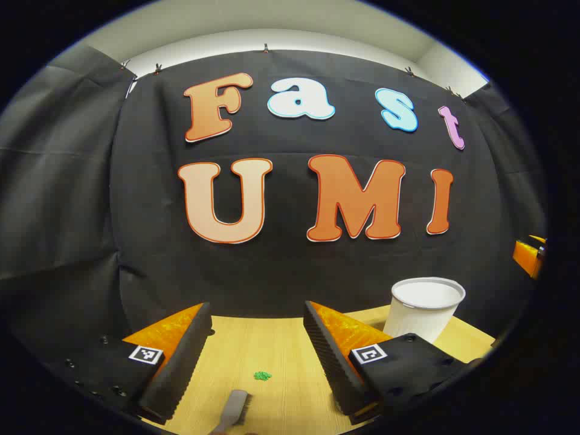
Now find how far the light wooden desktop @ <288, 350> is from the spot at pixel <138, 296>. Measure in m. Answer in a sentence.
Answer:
The distance of the spot at pixel <138, 296> from the light wooden desktop @ <288, 350> is about 0.604 m.
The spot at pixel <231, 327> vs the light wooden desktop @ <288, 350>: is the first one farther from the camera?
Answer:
Yes
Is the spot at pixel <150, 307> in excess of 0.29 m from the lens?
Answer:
Yes
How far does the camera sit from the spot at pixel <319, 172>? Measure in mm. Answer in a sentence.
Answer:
The camera is separated from the spot at pixel <319, 172> by 667 mm.
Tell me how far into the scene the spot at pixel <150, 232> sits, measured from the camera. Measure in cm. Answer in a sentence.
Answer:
The estimated depth of the spot at pixel <150, 232> from the camera is 58.1 cm.
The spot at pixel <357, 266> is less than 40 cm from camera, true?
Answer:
No
